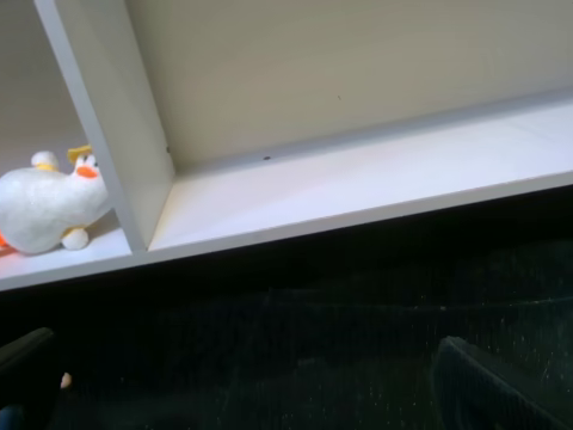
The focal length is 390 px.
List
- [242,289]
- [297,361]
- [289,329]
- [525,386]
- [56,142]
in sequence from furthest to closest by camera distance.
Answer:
[56,142]
[242,289]
[289,329]
[297,361]
[525,386]

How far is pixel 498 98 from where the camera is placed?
0.50 m

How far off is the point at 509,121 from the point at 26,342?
1.565 ft

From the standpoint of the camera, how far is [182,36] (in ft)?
1.36

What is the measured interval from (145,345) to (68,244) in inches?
4.49

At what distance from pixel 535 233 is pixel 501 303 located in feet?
0.36

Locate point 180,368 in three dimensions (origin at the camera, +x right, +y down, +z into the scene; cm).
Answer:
(-8.7, 12.7, 31.4)

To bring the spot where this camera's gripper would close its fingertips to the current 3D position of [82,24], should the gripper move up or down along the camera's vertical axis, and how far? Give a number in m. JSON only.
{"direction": "up", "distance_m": 0.167}

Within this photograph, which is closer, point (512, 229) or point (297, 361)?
point (297, 361)

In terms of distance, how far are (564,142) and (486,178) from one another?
10.0 cm

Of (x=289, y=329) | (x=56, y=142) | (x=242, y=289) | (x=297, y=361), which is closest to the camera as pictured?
(x=297, y=361)

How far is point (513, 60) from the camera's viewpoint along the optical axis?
0.48 metres

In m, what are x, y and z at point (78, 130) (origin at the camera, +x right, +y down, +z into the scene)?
(-0.238, -0.096, 0.425)

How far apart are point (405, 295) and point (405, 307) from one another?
0.01m

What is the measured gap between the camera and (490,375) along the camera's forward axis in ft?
0.27

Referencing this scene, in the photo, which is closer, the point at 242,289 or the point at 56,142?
the point at 242,289

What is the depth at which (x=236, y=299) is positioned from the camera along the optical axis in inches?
14.83

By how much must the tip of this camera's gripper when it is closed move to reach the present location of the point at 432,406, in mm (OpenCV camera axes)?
(103, 91, 160)

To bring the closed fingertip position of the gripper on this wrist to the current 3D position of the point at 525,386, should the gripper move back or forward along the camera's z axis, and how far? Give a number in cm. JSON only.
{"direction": "back", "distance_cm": 2.4}

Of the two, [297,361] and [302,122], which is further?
[302,122]

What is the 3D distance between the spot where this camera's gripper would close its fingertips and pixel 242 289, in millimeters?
294

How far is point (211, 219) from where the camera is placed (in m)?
0.34

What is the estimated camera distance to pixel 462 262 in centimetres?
37.9

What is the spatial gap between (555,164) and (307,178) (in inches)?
7.93

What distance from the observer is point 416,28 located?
44.8cm

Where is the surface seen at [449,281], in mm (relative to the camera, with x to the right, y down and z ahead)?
(142, 59, 359)

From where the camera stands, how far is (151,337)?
349 mm
